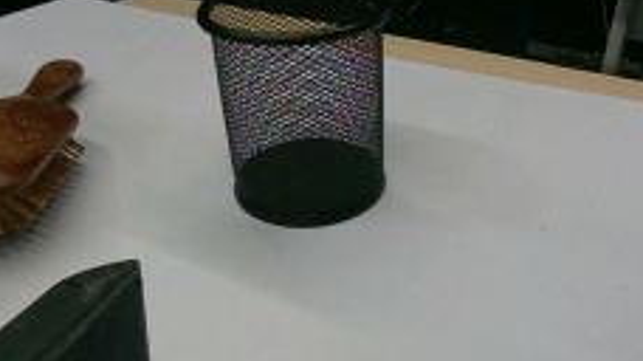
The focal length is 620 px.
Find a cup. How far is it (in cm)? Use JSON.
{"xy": [291, 77], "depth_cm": 26.1}
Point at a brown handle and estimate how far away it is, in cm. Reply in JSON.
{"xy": [57, 77], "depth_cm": 43.1}
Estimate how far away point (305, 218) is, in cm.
30.7
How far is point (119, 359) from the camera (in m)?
0.084
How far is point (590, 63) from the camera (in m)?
1.864
